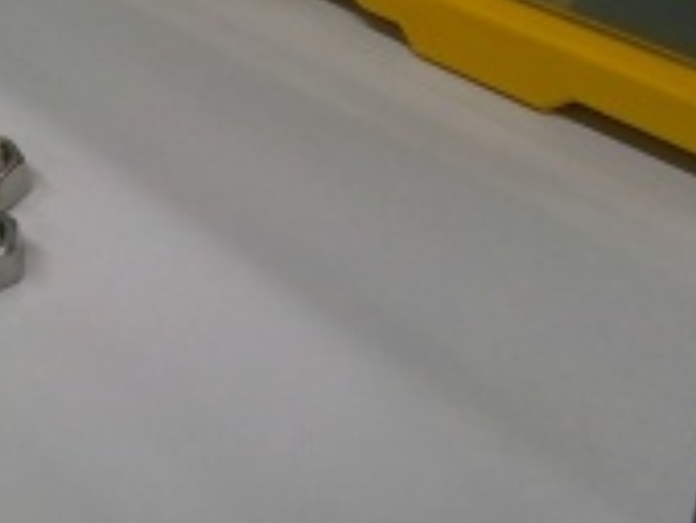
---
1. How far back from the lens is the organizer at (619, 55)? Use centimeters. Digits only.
28.0
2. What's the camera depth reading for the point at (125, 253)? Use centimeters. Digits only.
23.8
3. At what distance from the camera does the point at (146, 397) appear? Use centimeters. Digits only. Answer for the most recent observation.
20.4
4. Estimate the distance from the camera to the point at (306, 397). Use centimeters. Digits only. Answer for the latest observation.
20.8
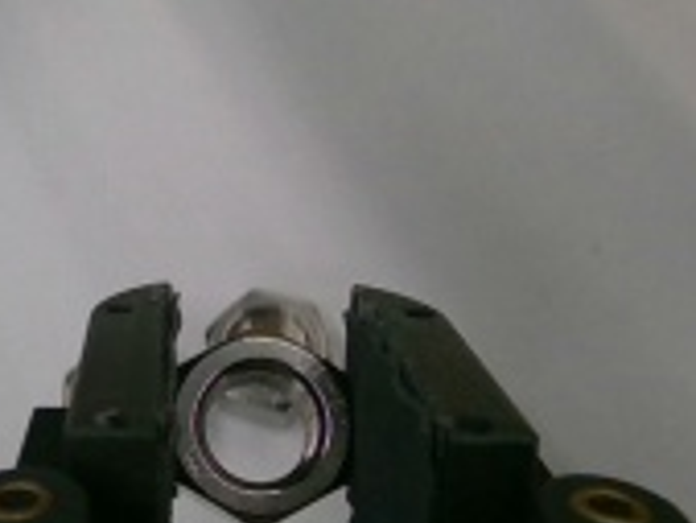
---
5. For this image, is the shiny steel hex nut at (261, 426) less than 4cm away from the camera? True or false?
false
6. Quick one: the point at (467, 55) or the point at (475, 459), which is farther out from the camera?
point at (467, 55)
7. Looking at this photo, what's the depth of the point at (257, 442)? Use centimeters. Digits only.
8.9
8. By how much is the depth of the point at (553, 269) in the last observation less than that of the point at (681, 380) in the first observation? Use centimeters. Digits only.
4.0
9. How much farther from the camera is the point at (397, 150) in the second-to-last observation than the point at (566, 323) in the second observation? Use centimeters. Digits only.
10.1
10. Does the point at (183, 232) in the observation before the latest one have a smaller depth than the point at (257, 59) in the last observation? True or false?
false
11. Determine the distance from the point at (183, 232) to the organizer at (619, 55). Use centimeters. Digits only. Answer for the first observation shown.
13.7
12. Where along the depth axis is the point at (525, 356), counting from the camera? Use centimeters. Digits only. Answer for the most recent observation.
17.5
